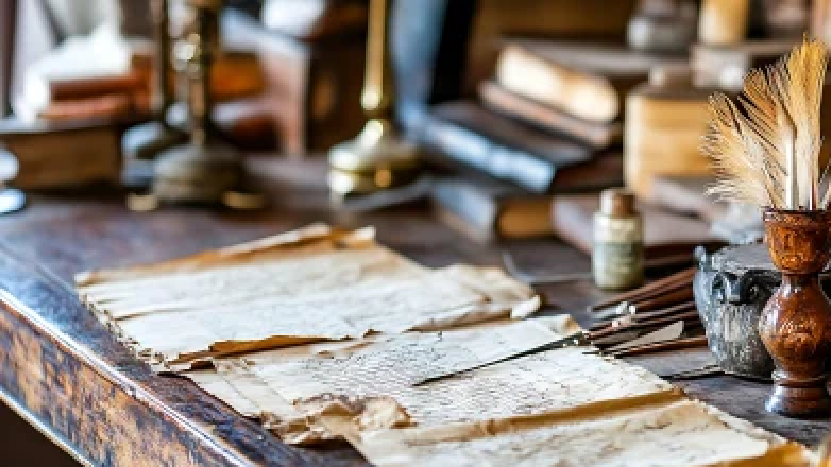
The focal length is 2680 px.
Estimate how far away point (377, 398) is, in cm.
161.7
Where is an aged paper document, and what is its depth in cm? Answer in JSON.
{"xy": [424, 359], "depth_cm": 171.6}
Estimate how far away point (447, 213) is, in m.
2.17
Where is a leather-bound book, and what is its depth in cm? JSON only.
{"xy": [515, 151], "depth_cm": 215.6}
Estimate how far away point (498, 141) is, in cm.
218.3
